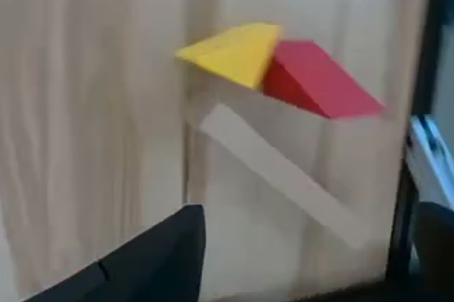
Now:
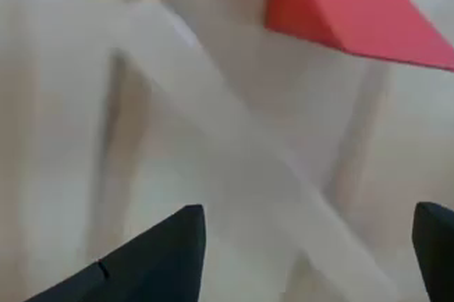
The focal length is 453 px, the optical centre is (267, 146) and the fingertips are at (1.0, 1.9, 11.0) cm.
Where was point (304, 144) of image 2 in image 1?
[296, 151]
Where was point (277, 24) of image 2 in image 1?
[272, 94]
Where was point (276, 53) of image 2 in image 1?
[271, 105]
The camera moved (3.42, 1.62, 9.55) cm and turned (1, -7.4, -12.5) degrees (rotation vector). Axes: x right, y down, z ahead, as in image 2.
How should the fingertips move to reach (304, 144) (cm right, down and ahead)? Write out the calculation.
In image 1: (296, 151)
Lens distortion: small
Corrected for the turn = (296, 151) rotated by (-1, 7.4, 12.5) degrees = (352, 172)
Shift in x = 352 - 304 = 48 px
Pixels from centre = 352 - 267 = 85 px
Depth = (focal length × move right - pixels from centre × move ahead) / shift = (453 × 3.42 - 85 × 9.55) / 48 = (1549.26 - 811.75) / 48 = 737.51 / 48 = 15.4 cm
Right of the camera = (x - centre x) × depth / focal length = (304 - 267) × 15.4 / 453 = 1.3 cm
Down from the camera = (y - centre y) × depth / focal length = (144 - 146) × 15.4 / 453 = -0.1 cm
Offset = (right, down, depth) - fingertips = (1.3, -0.1, 15.4) - (1.0, 1.9, 11.0) = (0.3, -2.0, 4.4) cm
Between the fingers? no
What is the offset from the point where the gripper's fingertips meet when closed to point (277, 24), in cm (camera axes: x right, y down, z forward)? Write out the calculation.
In image 1: (272, 94)
Lens distortion: small
Corrected for the turn = (272, 94) rotated by (-1, 7.4, 12.5) degrees = (341, 110)
Shift in y = 110 - 24 = 86 px
Pixels from centre = 110 - 146 = -36 px
Depth = (focal length × move down - pixels from centre × move ahead) / shift = (453 × 1.62 - (-36) × 9.55) / 86 = (733.86 - (-343.8)) / 86 = 1077.66 / 86 = 12.5 cm
Right of the camera = (x - centre x) × depth / focal length = (277 - 267) × 12.5 / 453 = 0.3 cm
Down from the camera = (y - centre y) × depth / focal length = (24 - 146) × 12.5 / 453 = -3.4 cm
Offset = (right, down, depth) - fingertips = (0.3, -3.4, 12.5) - (1.0, 1.9, 11.0) = (-0.7, -5.3, 1.5) cm
Between the fingers? no
